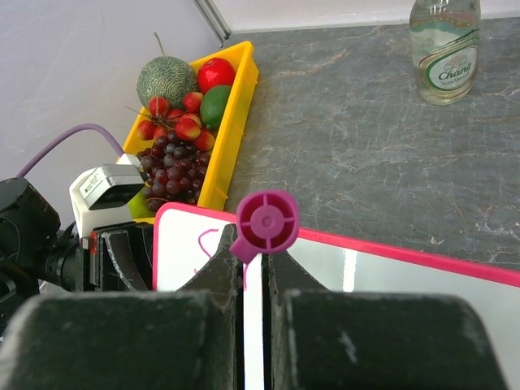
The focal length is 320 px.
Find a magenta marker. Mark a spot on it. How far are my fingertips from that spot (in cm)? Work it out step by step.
Where the fingertips would meet: at (253, 234), depth ≈ 14.9 cm
Magenta marker: at (268, 215), depth ≈ 9.4 cm
Forward = object depth − fingertip depth = 9.4 − 14.9 = -5.5 cm
Right of the fingertips ≈ 0.5 cm
Down from the fingertips ≈ -1.2 cm
Straight-line distance = √(forward² + right² + down²) = √((-5.5)² + 0.5² + (-1.2)²) = 5.7 cm
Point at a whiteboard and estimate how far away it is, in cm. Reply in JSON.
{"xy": [345, 264], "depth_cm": 18.0}
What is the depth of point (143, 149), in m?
0.62
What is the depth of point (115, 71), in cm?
67.2
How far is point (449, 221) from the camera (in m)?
0.32
